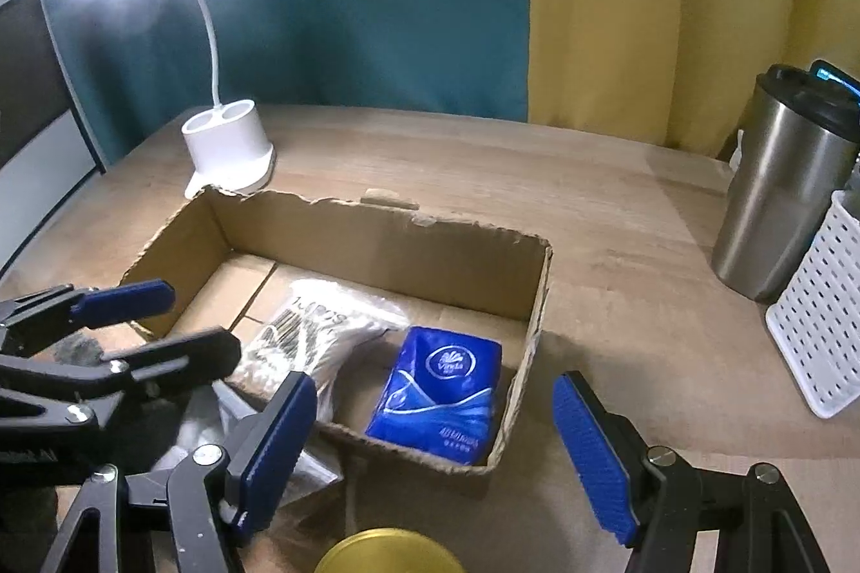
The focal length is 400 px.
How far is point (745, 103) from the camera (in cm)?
33.1
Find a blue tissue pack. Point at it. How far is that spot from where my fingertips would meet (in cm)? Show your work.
Where the fingertips would meet: at (440, 377), depth ≈ 12.9 cm
Blue tissue pack: at (433, 407), depth ≈ 18.5 cm
Ahead = object depth - fingertip depth = 18.5 - 12.9 = 5.6 cm
Right of the fingertips ≈ -0.3 cm
Down from the fingertips ≈ 3.1 cm
Distance = √(ahead² + right² + down²) = √(5.6² + (-0.3)² + 3.1²) = 6.4 cm
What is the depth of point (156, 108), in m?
0.553
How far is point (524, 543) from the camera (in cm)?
15.5
